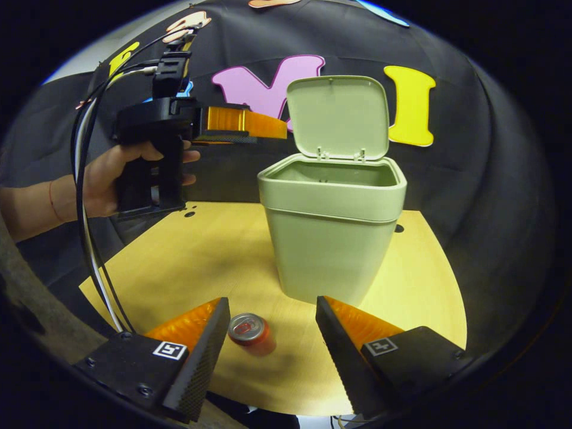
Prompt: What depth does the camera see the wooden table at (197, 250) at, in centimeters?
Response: Close to 54.3 cm.

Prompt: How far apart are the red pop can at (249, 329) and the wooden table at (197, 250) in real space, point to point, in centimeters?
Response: About 41.5 cm.

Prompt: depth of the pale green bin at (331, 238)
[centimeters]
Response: Depth: 24.1 cm.

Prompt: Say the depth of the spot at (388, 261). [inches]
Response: The camera is 16.8 in from the spot at (388, 261).

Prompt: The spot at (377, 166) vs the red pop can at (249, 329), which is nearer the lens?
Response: The nearer one is the red pop can at (249, 329).

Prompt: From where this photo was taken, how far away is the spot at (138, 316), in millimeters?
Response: Around 292 mm.

